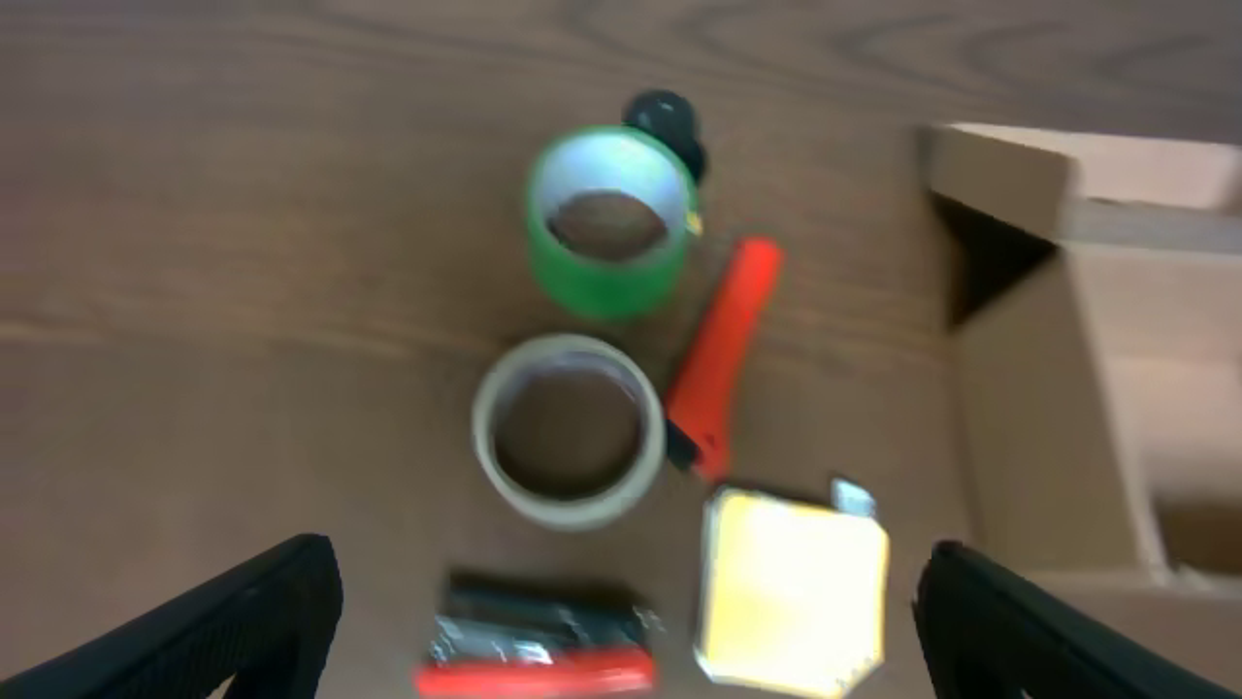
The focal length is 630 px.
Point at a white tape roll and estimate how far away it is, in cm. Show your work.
Location: (557, 352)
Edges: (499, 360), (638, 498)
Span in the image = sqrt((638 - 499)^2 + (498 - 360)^2) = 196 px
Actual span: about 9.6 cm
Distance from the camera = focal length * actual span / span in the image = 630 * 9.6 / 196 = 30.9 cm
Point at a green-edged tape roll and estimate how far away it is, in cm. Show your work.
Location: (606, 158)
Edges: (612, 127), (612, 317)
Span in the image = 317 - 127 = 190 px
Actual span: about 10.0 cm
Distance from the camera = focal length * actual span / span in the image = 630 * 10.0 / 190 = 33.2 cm
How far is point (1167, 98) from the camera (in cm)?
46.0
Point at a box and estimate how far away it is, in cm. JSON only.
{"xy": [1093, 220], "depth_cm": 29.0}
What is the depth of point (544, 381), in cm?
34.1
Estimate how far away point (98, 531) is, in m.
0.307
